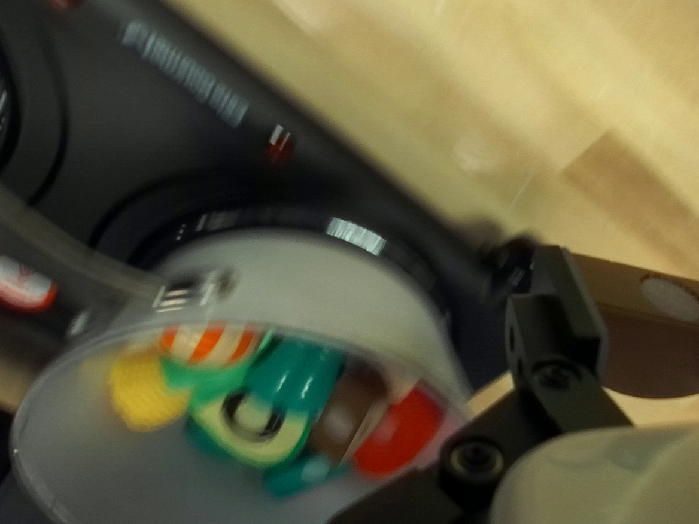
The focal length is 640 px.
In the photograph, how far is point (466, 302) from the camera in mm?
324

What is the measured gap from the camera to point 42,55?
0.872 ft

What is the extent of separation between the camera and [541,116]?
0.323 m

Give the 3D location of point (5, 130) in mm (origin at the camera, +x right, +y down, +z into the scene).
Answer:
(-142, -54, 285)

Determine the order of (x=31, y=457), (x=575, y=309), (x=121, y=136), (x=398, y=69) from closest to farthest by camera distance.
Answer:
(x=575, y=309) < (x=31, y=457) < (x=121, y=136) < (x=398, y=69)

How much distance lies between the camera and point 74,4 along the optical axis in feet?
0.837

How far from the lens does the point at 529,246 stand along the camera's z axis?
0.319m

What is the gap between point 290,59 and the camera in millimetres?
319

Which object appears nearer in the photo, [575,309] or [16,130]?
[575,309]

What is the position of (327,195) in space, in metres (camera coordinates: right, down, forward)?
(-0.009, -0.030, 0.293)

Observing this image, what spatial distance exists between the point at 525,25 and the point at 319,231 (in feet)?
0.454

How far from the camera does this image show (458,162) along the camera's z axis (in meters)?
0.342

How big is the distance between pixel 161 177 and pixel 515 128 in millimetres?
176

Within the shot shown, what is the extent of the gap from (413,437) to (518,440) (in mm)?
210

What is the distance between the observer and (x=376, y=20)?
0.304 m

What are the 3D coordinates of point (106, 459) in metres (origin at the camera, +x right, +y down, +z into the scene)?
(-0.112, 0.092, 0.304)

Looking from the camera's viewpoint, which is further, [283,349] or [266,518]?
[266,518]

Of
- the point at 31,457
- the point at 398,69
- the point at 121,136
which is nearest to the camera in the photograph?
the point at 31,457

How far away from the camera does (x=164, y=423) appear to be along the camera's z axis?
33.7cm

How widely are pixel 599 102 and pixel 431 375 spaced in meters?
0.184

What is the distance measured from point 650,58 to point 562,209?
0.091 metres

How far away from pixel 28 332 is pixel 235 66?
271mm

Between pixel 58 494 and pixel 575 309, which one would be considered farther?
pixel 58 494
